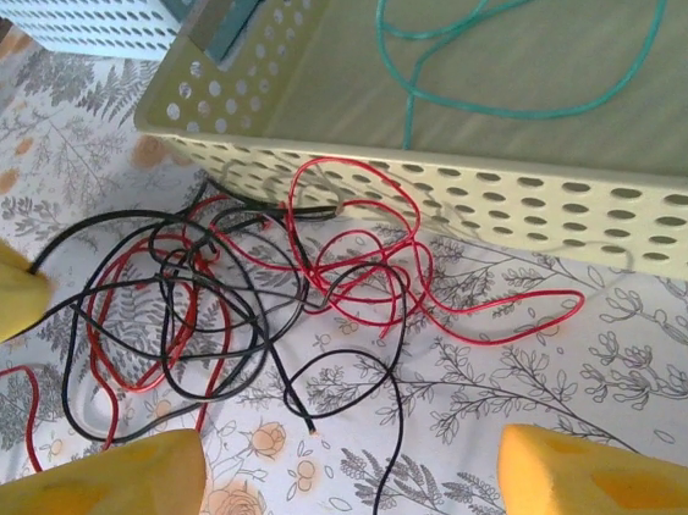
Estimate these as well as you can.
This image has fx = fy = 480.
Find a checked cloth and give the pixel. not found
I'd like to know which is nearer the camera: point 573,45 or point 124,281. point 573,45
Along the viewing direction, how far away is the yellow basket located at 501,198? 18.4 cm
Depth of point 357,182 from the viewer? 21.8 cm
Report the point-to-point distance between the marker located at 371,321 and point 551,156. not in this picture
